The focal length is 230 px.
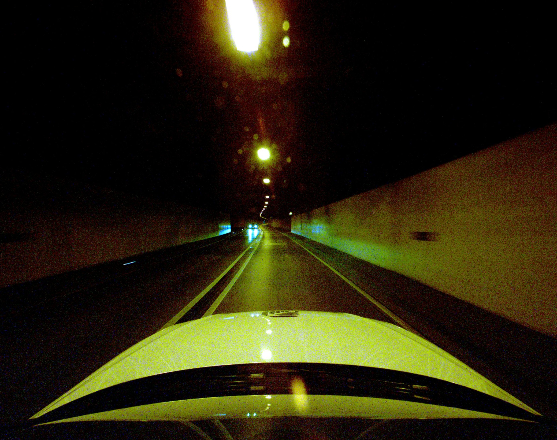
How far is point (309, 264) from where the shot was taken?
8.25m

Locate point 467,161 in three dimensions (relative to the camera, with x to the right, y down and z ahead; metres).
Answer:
(3.38, -1.03, 4.12)

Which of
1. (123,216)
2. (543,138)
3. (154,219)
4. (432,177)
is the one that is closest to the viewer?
(543,138)

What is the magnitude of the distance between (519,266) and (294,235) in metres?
22.1

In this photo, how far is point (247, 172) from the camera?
604 inches

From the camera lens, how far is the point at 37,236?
5793mm

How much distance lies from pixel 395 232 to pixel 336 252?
14.0 feet

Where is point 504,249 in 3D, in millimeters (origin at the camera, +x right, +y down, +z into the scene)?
(3378, 438, 3416)

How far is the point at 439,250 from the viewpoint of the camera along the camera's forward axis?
4.79 m

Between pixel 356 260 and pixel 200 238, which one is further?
pixel 200 238

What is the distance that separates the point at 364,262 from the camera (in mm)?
7946

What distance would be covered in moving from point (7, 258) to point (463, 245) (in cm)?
964

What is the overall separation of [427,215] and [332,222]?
8.20 meters

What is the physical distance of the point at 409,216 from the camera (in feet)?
19.5

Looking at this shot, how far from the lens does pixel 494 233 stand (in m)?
3.57

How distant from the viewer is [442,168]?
4.72 metres

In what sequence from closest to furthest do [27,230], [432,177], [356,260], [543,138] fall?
[543,138] < [432,177] < [27,230] < [356,260]

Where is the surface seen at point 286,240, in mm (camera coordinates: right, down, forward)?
(718, 1799, 20177)

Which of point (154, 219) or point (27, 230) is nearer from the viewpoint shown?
point (27, 230)

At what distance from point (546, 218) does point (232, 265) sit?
24.8 ft

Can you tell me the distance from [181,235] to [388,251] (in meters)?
12.8

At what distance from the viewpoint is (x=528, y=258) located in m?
3.08

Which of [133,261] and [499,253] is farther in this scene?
[133,261]
